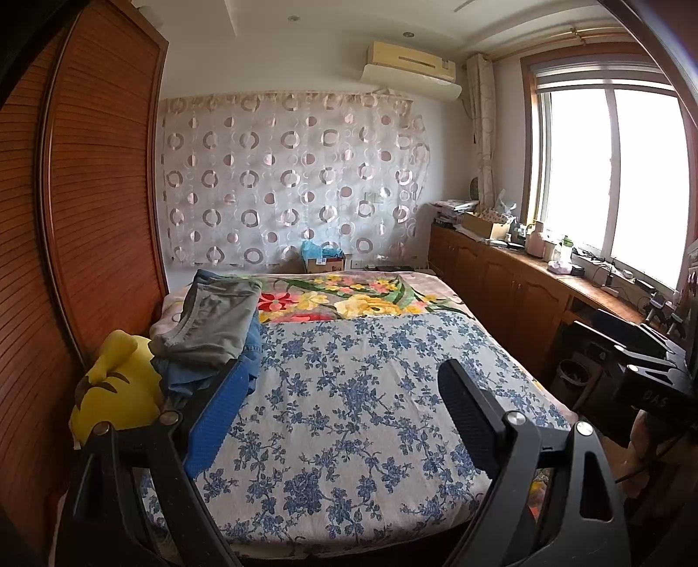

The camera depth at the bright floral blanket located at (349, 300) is one hundred twenty-nine centimetres.
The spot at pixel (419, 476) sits twenty-seven centimetres from the camera.
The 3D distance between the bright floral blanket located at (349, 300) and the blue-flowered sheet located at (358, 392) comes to eighty-eight centimetres.
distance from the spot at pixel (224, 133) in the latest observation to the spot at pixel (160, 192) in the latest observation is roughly seventy-two centimetres
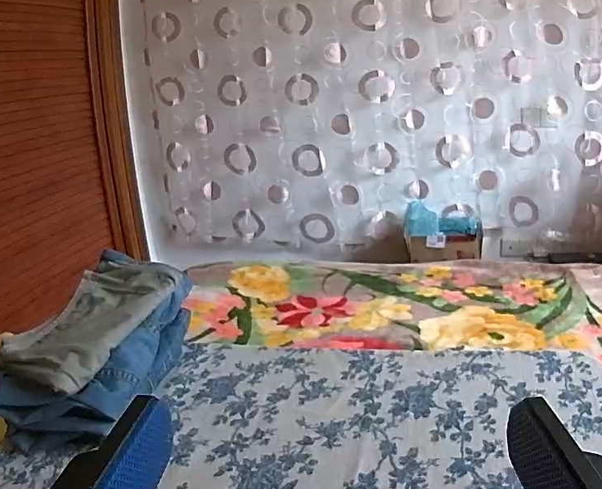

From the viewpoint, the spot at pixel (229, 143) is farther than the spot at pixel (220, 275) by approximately seventy-one centimetres.
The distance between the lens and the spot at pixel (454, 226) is two hundred fifteen centimetres.
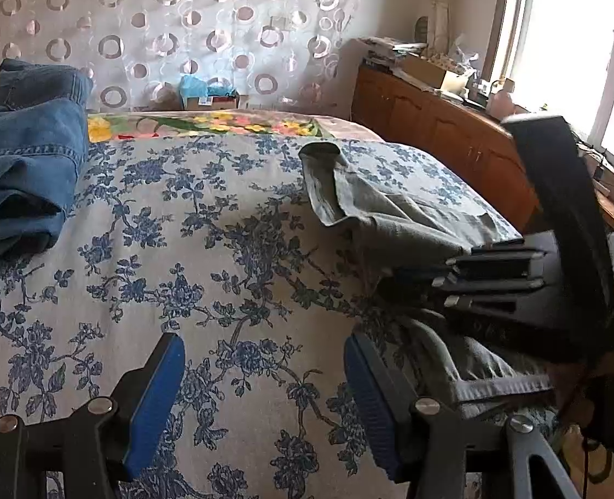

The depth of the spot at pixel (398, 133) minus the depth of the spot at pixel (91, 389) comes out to one hundred seventy-five centimetres.
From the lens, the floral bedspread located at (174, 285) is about twenty-two centimetres away.
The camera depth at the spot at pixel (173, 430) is fourteen centimetres.
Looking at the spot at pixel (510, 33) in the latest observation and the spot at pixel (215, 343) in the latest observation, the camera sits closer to the spot at pixel (215, 343) in the latest observation.
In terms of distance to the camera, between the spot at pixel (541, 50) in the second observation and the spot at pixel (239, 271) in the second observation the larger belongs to the spot at pixel (541, 50) in the second observation.
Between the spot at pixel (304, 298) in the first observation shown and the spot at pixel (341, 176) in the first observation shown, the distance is one hundred twenty-six centimetres.
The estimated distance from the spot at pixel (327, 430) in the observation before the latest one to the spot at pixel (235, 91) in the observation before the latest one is one hundred ninety-seven centimetres.
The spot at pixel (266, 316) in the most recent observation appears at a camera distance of twenty-two centimetres.
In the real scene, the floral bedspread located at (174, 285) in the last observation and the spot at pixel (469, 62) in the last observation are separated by two hundred sixteen centimetres, point to point.
